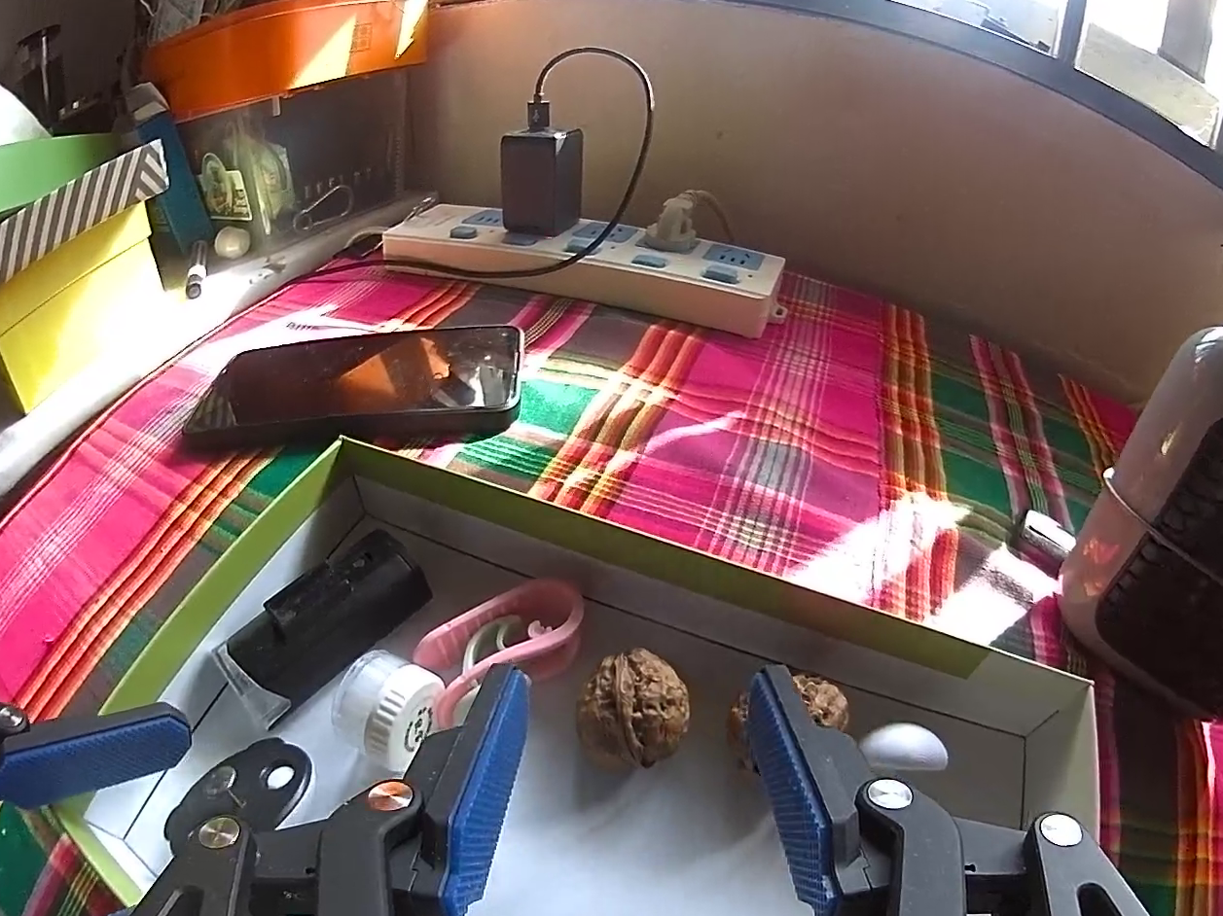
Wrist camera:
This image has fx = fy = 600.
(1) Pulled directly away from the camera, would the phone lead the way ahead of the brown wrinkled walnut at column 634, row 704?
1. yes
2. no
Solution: 1
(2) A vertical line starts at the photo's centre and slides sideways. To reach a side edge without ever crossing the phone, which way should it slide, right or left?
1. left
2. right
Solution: 2
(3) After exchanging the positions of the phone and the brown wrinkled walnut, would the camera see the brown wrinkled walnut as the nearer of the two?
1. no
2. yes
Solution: 1
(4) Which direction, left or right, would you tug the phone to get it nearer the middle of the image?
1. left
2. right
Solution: 2
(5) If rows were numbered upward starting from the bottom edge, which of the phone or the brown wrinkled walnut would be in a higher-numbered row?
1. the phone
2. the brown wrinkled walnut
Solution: 1
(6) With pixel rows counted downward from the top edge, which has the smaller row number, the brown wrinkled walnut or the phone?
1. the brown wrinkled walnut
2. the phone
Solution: 2
